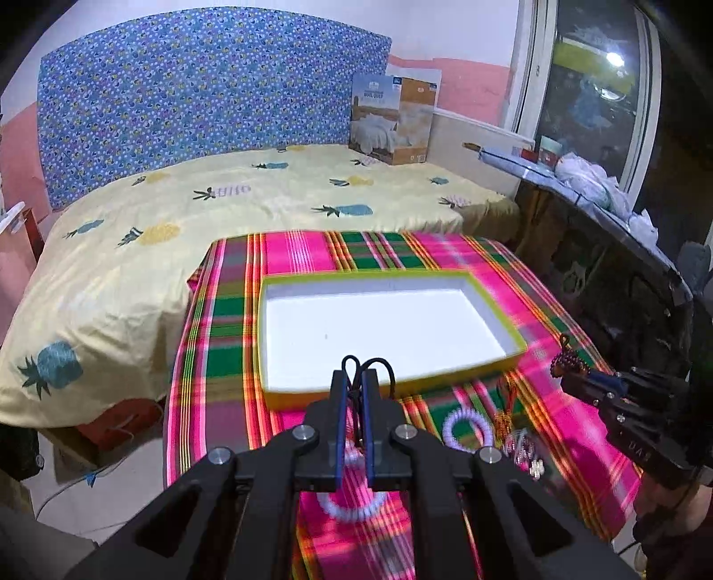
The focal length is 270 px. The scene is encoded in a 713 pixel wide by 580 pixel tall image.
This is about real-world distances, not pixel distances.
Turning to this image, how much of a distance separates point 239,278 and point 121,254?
0.407 m

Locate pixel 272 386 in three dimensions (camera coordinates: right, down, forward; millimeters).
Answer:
(-73, 72, 233)

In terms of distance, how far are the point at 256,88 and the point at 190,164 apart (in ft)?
1.655

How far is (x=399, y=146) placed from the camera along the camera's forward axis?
1.291 meters

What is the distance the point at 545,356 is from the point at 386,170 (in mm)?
1194

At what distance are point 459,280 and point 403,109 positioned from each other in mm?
1238

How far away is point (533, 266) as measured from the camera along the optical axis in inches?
46.04

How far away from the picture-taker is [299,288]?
32.1 centimetres

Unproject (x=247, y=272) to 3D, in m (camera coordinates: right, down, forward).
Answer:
(-0.142, -0.045, 0.350)

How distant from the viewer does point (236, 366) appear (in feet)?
0.790

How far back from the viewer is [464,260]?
0.462 metres

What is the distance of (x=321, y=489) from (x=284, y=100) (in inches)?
61.69

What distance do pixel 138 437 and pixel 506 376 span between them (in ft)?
2.960

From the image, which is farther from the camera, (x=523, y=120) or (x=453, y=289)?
(x=523, y=120)

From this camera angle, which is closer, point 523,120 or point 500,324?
point 500,324

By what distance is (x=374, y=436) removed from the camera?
3.00 inches

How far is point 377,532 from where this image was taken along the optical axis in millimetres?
148

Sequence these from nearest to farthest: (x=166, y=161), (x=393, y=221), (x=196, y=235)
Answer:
(x=196, y=235) < (x=393, y=221) < (x=166, y=161)

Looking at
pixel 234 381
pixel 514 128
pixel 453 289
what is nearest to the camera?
pixel 234 381

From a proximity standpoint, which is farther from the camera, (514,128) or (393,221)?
(514,128)

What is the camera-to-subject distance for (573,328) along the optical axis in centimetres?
36.2

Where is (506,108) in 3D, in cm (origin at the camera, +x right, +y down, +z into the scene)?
(83.0, -106.3, 101.1)

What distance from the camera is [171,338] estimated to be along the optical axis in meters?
0.412
